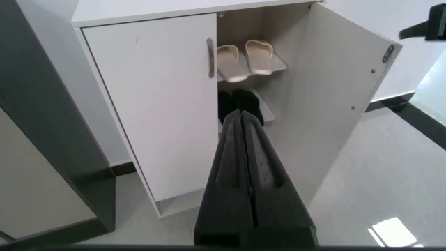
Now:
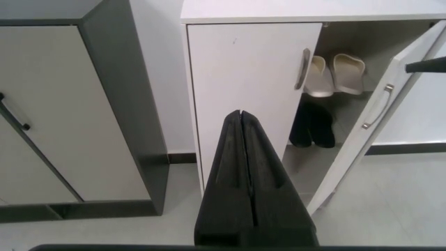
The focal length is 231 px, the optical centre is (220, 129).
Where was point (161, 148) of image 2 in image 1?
[101, 162]
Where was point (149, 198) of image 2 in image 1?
[95, 216]
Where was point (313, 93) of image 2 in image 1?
[230, 79]
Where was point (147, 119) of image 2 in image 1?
[74, 134]
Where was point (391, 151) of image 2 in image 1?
hidden
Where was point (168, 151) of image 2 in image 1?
[110, 164]
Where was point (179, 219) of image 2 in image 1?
[134, 229]
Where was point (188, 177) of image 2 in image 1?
[137, 186]
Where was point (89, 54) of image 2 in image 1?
out of view
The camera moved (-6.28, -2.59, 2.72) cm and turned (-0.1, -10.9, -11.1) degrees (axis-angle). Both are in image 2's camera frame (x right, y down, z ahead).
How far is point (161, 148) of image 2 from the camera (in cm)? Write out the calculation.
Match in image 1: (101, 162)
Lens distortion: small
Without the rotation = (101, 162) rotated by (0.1, 10.9, 11.1) degrees = (148, 141)
Shift in x = 148 - 161 = -13 px
Pixels from centre = 148 - 220 = -72 px
Depth = (focal length * move right - pixels from centre * move ahead) / shift = (231 * (-6.28) - (-72) * 2.72) / (-13) = (-1450.68 - (-195.84)) / (-13) = -1254.84 / (-13) = 96.5 cm
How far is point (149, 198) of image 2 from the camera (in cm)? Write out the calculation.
Match in image 1: (95, 216)
Lens distortion: small
Without the rotation = (95, 216) rotated by (0.1, 10.9, 11.1) degrees = (134, 189)
Shift in x = 134 - 149 = -15 px
Pixels from centre = 134 - 220 = -86 px
Depth = (focal length * move right - pixels from centre * move ahead) / shift = (231 * (-6.28) - (-86) * 2.72) / (-15) = (-1450.68 - (-233.92)) / (-15) = -1216.76 / (-15) = 81.1 cm
